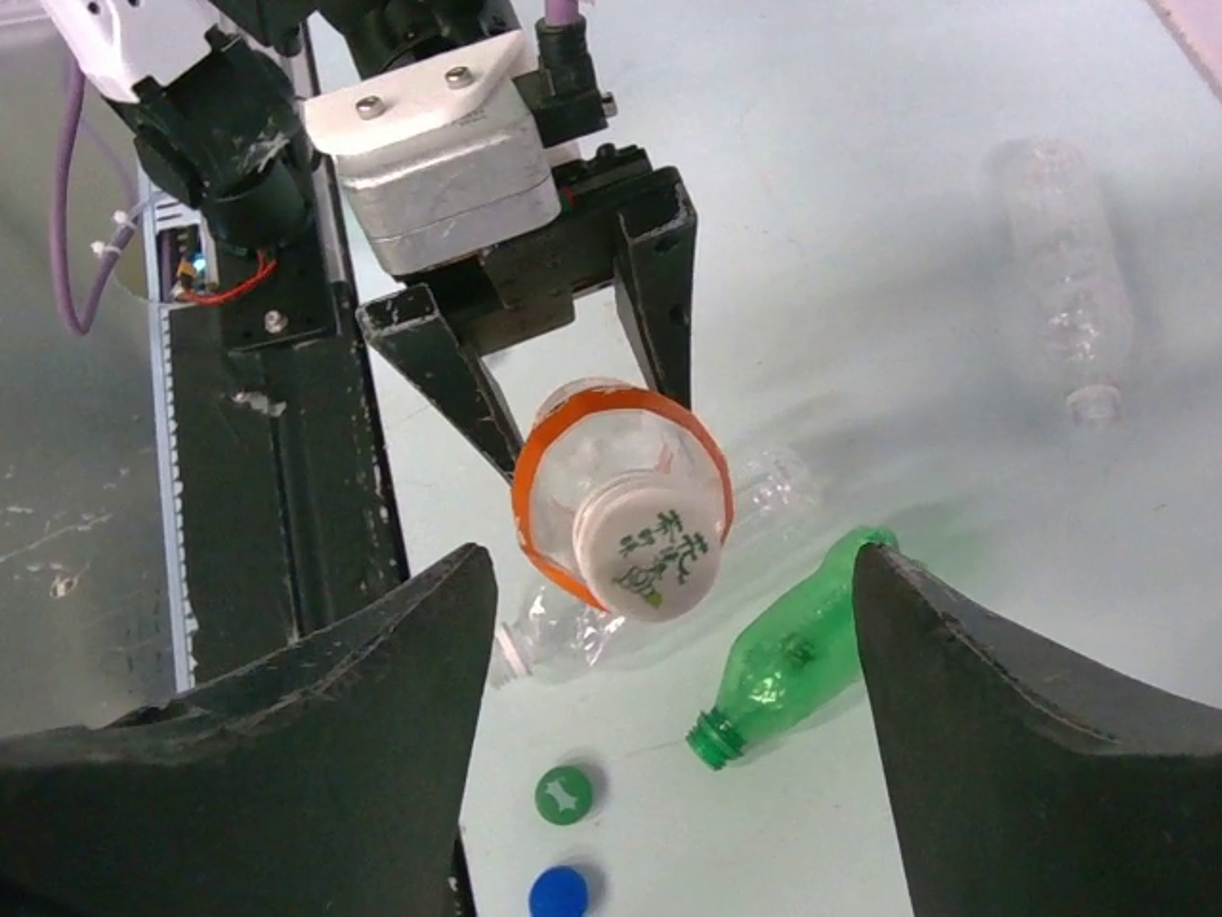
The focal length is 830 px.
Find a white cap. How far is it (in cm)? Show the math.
Position in the image: (648, 520)
Edges: (647, 472), (647, 619)
Apparent size = 619 - 472 = 147 px
Physical size ~ 3.1 cm
Depth = focal length * physical size / apparent size = 830 * 3.1 / 147 = 17.5 cm
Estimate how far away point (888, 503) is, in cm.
52.1
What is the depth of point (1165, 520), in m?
0.53
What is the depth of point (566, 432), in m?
0.22
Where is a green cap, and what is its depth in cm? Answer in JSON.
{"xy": [564, 793], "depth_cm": 43.5}
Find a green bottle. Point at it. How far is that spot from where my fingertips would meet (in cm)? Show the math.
Where the fingertips would meet: at (671, 559), depth ~ 14.9 cm
Green bottle: at (795, 650), depth ~ 44.4 cm
Forward = object depth - fingertip depth = 44.4 - 14.9 = 29.5 cm
Right of the fingertips ~ 6.5 cm
Down from the fingertips ~ 8.5 cm
Straight-line distance = sqrt(forward**2 + right**2 + down**2) = sqrt(29.5**2 + 6.5**2 + 8.5**2) = 31.4 cm
